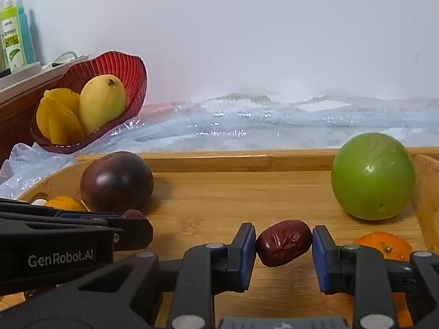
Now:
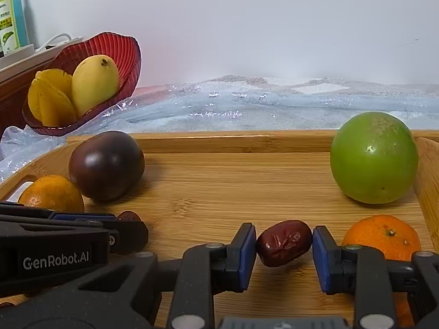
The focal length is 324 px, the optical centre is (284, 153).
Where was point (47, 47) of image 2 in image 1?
[54, 64]
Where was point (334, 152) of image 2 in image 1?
[335, 170]
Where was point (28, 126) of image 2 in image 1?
[36, 143]
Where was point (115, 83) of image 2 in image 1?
[122, 103]
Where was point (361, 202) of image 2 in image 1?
[360, 219]
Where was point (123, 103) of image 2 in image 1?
[130, 122]
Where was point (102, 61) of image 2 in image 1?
[109, 81]
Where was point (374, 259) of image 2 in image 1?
on the gripper
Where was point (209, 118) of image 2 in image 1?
[215, 137]
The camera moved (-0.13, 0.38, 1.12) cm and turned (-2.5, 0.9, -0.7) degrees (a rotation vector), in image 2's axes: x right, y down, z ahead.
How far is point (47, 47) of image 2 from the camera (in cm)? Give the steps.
In image 1: (54, 64)
Lens distortion: too large to triangulate
Estimated depth ≈ 54.8 cm
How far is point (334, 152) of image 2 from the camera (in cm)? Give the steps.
In image 1: (335, 170)
Lens distortion: small
Corrected for the turn = (335, 170) rotated by (2.5, -0.9, 0.7) degrees = (330, 156)
Disparity in x = 330 − 334 = -4 px, too small to triangulate
Estimated depth ≈ 20.5 cm
